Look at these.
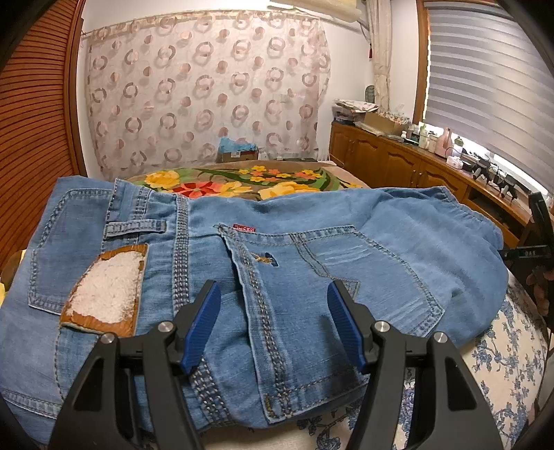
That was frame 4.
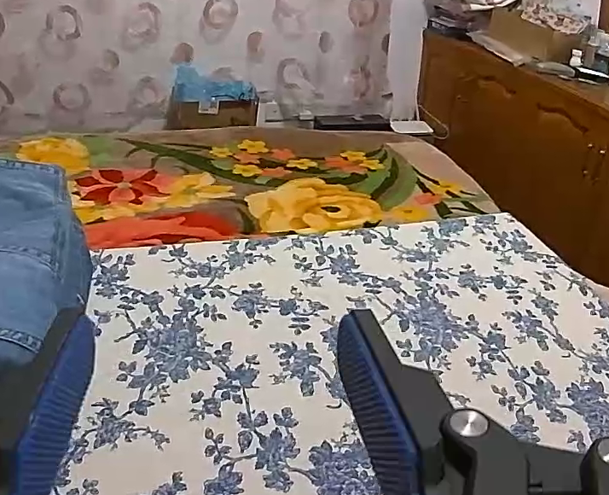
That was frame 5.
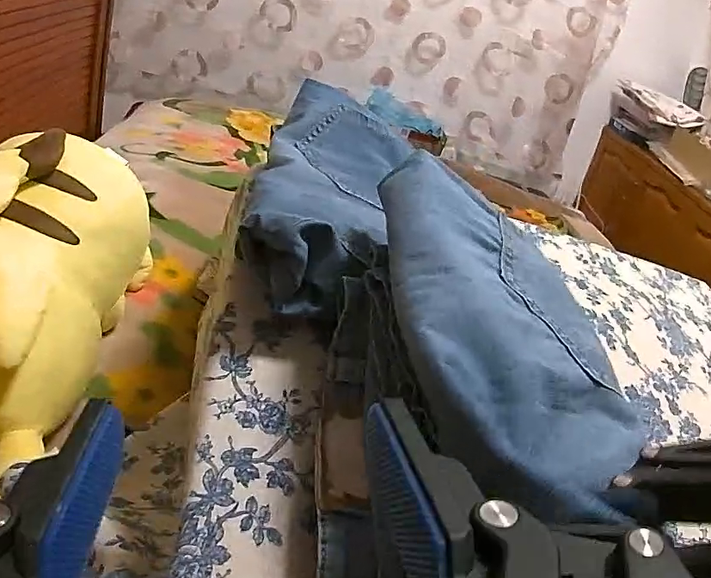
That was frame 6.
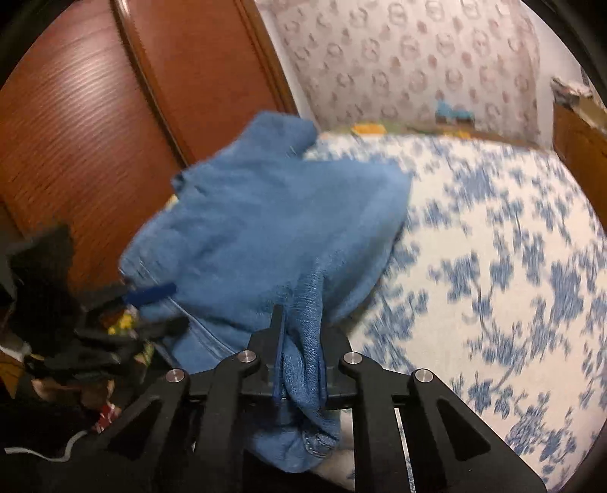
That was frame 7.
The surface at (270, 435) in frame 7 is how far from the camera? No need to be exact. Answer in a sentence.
The range from the camera to the surface at (270, 435) in frame 7 is 96 mm.

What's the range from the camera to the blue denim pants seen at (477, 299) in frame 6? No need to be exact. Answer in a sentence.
The camera sees the blue denim pants seen at (477, 299) in frame 6 at a depth of 220 mm.

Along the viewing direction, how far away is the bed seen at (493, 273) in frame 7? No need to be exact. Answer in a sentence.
By my estimate, the bed seen at (493, 273) in frame 7 is 143 mm from the camera.

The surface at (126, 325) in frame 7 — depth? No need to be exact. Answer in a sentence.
The surface at (126, 325) in frame 7 sits 582 mm from the camera.

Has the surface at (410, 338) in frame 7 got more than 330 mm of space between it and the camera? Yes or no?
no

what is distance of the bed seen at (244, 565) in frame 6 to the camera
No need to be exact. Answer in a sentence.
The range from the camera to the bed seen at (244, 565) in frame 6 is 196 mm.

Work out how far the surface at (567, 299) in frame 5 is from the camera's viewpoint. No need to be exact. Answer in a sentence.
Measured from the camera, the surface at (567, 299) in frame 5 is 519 mm away.

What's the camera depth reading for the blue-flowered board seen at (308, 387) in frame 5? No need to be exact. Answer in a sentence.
The blue-flowered board seen at (308, 387) in frame 5 appears at a camera distance of 395 mm.

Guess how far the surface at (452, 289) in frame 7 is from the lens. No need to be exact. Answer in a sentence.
The camera is separated from the surface at (452, 289) in frame 7 by 152 mm.

